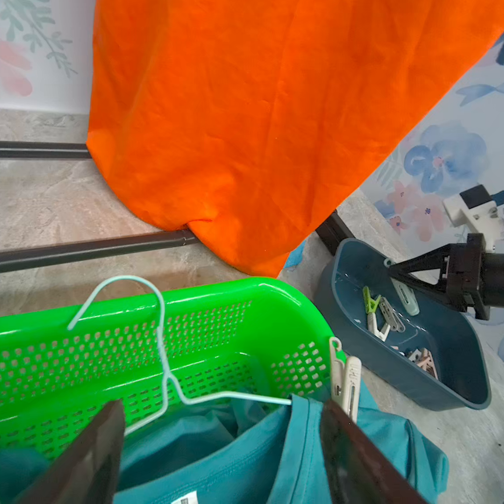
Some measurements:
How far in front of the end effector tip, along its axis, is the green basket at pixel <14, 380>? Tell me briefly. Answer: 9.0 centimetres from the fingertips.
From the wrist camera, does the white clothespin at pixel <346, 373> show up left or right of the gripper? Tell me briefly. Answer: Right, no doubt.
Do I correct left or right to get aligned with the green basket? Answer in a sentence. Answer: I'd say left.
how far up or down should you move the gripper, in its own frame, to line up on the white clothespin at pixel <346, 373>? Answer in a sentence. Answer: You'd move 11.5 centimetres down.
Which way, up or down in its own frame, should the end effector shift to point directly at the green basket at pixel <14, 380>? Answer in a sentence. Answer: You'd move down.
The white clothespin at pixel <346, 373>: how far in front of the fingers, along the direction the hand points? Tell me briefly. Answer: Approximately 11.3 centimetres.
